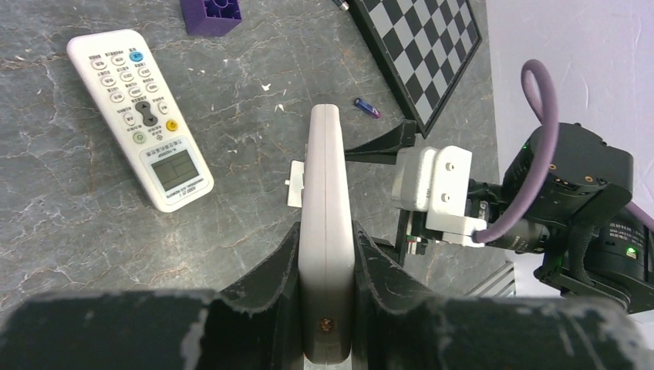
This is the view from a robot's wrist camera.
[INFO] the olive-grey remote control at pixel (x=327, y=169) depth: 13 centimeters
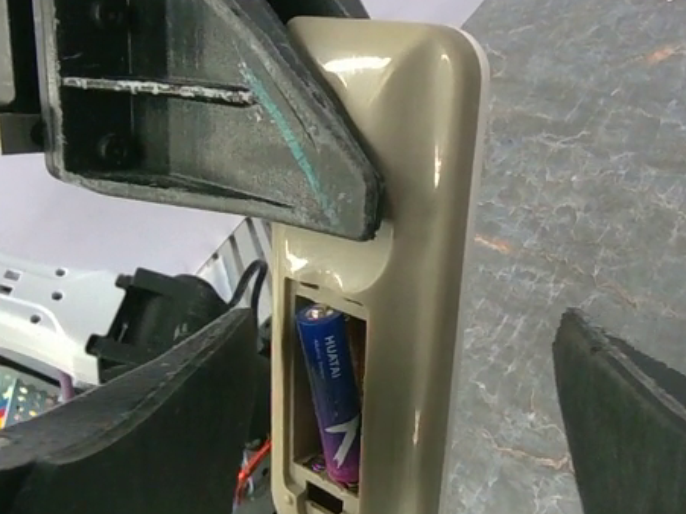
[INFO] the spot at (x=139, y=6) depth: 15 centimeters
